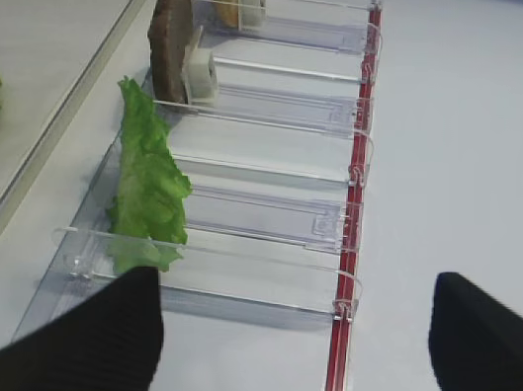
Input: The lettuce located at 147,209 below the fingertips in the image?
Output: no
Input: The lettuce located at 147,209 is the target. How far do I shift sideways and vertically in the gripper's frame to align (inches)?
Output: left by 3.4in, down by 1.6in
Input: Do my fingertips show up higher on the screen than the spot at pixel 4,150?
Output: no
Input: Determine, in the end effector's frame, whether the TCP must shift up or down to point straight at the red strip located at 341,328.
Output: down
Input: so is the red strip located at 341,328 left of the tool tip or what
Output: no
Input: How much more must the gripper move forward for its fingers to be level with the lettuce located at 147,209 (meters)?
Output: around 0.147m
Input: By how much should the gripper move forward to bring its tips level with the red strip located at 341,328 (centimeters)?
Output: around 13.9cm
